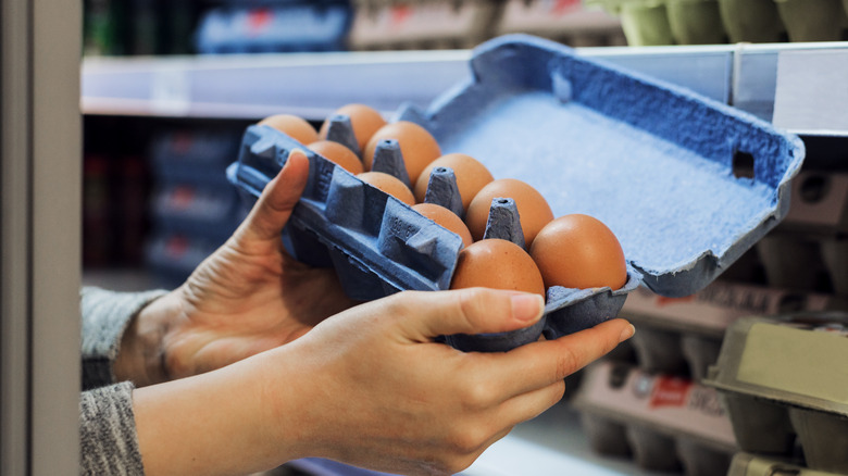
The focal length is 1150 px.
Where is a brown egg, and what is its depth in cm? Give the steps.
Position in the image: (580, 253)
Opposite edges: (534, 240), (626, 268)
Size in pixels = √((626 − 534)² + (268 − 240)²) = 96 px
Real size ≈ 4.4 cm
Distance from the camera = focal length × real size ÷ size in pixels = 1150 × 4.4 ÷ 96 = 52.7 cm
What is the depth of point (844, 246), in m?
0.69
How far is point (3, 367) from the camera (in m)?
0.42
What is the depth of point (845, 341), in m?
0.58
